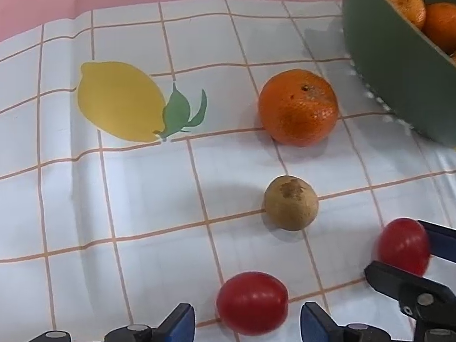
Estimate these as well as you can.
### Which direction, left or right, would you tug the green bowl located at (x=405, y=69) to get it farther from the middle of the image?
right

### After a horizontal flip of this frame, like a selfie preview, where would the green bowl located at (x=405, y=69) appear: left or right?
left

